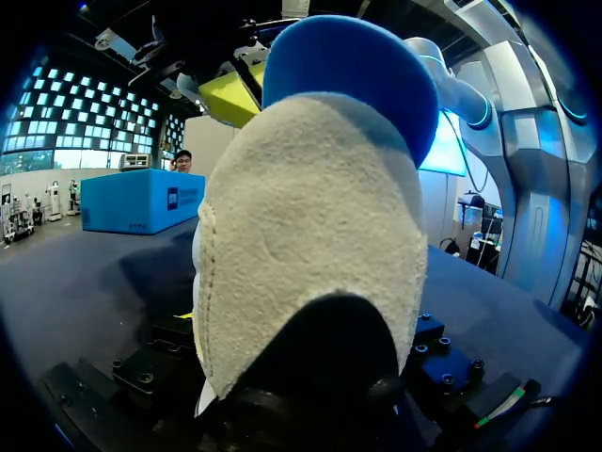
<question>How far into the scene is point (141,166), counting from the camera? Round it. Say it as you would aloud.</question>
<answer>Two hundred fifty-seven centimetres.</answer>
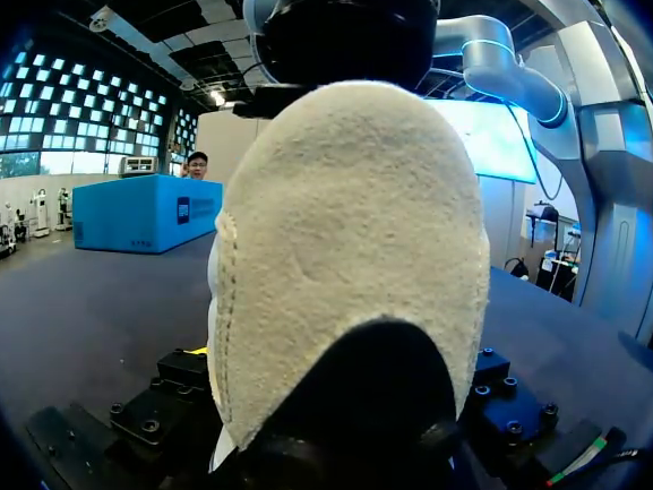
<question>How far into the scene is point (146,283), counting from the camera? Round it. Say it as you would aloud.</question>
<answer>Twenty-three centimetres.</answer>
